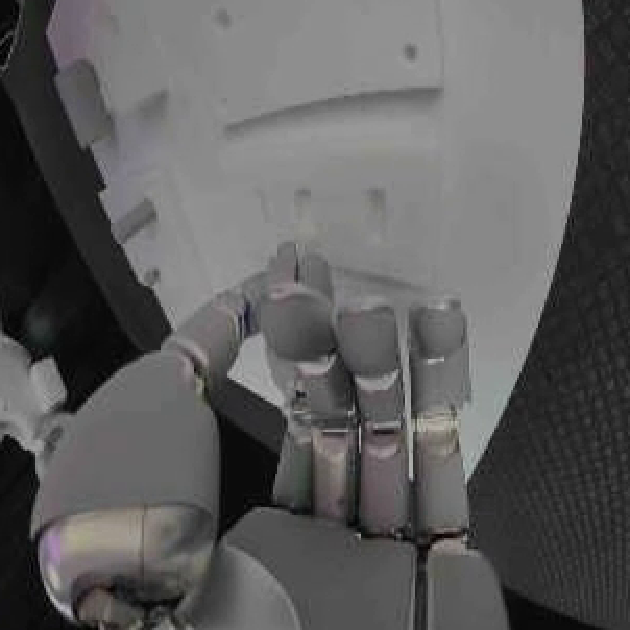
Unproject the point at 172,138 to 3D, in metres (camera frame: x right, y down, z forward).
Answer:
(-0.095, -0.101, 0.170)

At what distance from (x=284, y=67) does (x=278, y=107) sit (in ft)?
0.050

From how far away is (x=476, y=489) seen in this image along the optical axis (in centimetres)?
19.2

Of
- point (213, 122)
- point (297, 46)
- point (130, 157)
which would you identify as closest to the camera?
point (297, 46)

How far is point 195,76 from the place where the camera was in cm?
13.3

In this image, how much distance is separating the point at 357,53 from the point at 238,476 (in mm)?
836

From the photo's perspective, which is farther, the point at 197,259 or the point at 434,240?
the point at 197,259

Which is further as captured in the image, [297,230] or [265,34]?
[297,230]

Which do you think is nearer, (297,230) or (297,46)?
(297,46)

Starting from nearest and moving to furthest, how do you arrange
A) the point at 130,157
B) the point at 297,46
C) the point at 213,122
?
1. the point at 297,46
2. the point at 213,122
3. the point at 130,157

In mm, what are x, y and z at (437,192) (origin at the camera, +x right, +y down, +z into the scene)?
(48, -38, 105)

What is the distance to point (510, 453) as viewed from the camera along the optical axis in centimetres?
15.9

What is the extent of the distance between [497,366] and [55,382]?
1.331ft

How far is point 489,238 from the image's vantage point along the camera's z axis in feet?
0.350

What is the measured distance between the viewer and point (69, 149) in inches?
10.54

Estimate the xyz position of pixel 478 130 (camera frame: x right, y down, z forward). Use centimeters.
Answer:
(6.1, -5.4, 9.0)

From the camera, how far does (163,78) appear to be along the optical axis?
0.462 feet

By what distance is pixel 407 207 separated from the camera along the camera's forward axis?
0.115 meters

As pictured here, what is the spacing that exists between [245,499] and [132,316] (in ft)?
1.610

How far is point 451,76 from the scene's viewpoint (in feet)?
0.281

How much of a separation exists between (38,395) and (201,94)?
0.314m

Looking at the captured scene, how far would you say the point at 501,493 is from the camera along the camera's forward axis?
17.8 centimetres

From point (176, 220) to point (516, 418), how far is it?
256mm
